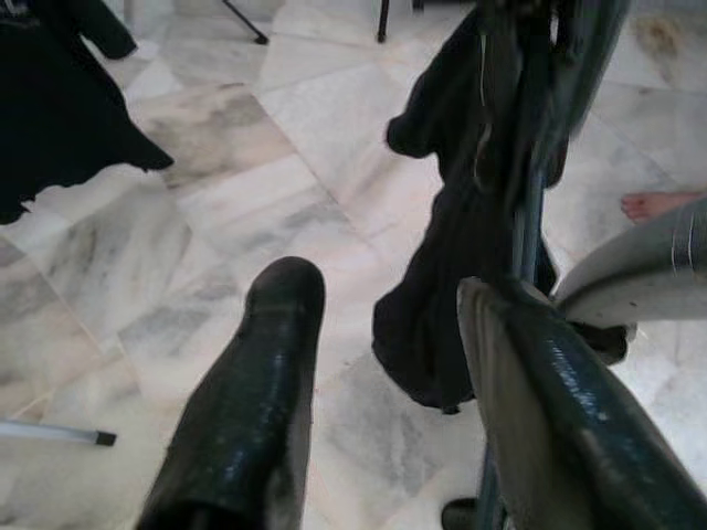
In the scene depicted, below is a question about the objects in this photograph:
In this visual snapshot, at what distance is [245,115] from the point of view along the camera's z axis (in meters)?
1.17

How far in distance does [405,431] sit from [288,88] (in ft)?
2.97

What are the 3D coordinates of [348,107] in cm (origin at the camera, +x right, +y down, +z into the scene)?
(-2.5, -41.0, 115.4)

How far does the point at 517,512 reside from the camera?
0.245 feet

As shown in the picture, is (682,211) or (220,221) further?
(220,221)

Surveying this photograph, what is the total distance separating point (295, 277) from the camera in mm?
93

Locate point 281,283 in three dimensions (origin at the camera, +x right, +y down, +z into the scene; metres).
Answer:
(-0.015, 0.004, 0.089)

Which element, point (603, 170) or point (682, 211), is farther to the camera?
point (603, 170)

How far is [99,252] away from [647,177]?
1.27 m

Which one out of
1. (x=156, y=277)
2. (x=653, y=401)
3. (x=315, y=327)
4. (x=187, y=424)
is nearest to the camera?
(x=187, y=424)

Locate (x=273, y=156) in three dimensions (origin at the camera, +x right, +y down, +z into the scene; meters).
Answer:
(-0.210, -0.271, 1.104)

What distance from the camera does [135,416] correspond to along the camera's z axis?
2.857 ft

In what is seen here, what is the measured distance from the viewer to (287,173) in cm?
108.0

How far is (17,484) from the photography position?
0.84 m

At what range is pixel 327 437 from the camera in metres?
0.84

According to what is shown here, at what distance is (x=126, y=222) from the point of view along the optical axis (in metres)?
1.06

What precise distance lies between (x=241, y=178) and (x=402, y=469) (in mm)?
741

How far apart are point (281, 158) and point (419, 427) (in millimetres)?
697

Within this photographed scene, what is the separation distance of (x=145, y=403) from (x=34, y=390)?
24.3 centimetres

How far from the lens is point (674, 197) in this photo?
0.97 meters

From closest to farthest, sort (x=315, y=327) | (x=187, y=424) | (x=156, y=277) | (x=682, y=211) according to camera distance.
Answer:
1. (x=187, y=424)
2. (x=315, y=327)
3. (x=682, y=211)
4. (x=156, y=277)

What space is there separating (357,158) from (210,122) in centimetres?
41.0
